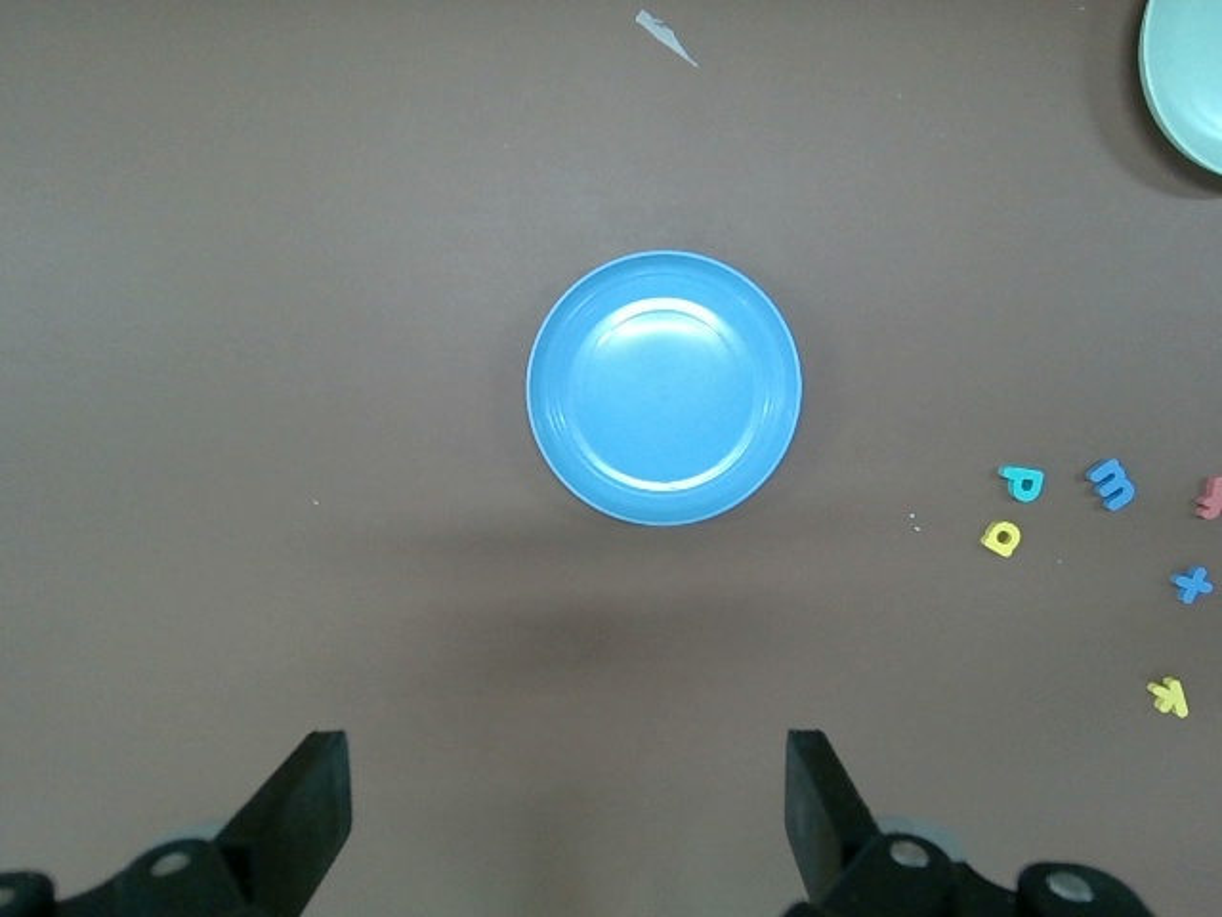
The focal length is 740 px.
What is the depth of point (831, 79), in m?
0.525
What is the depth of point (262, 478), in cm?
56.8
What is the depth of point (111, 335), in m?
0.551
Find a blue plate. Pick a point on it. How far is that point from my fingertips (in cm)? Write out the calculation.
Where the fingertips would meet: at (570, 746), depth ~ 16.4 cm
Blue plate: at (663, 390), depth ~ 55.1 cm
Forward = object depth - fingertip depth = 55.1 - 16.4 = 38.7 cm
Right of the fingertips ~ 4.5 cm
Down from the fingertips ~ -11.9 cm
Straight-line distance = sqrt(forward**2 + right**2 + down**2) = sqrt(38.7**2 + 4.5**2 + (-11.9)**2) = 40.7 cm
